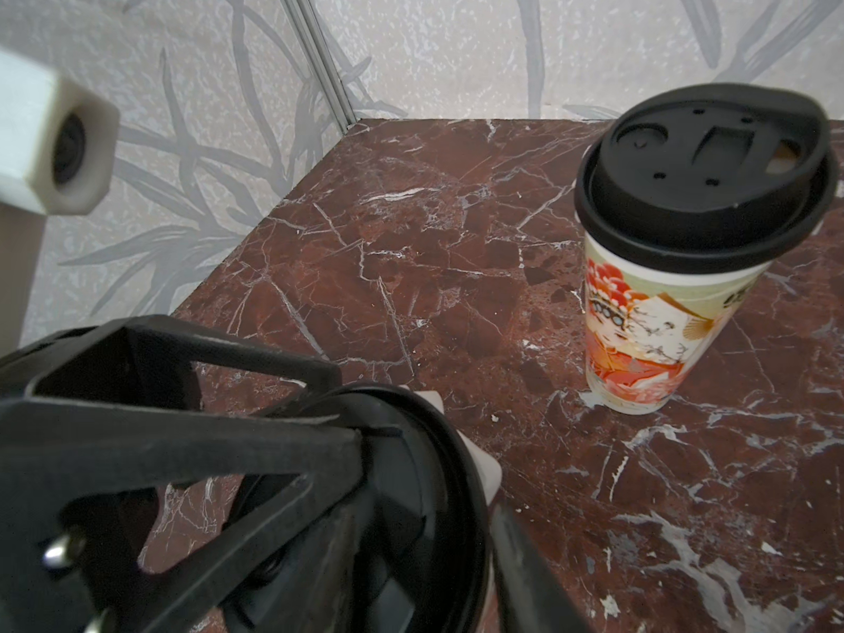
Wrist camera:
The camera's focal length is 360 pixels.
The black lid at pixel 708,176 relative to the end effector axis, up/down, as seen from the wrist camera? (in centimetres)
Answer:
up 7.3 centimetres
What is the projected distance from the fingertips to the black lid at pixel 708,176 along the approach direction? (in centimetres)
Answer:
~8.0 centimetres
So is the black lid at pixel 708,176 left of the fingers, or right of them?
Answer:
right
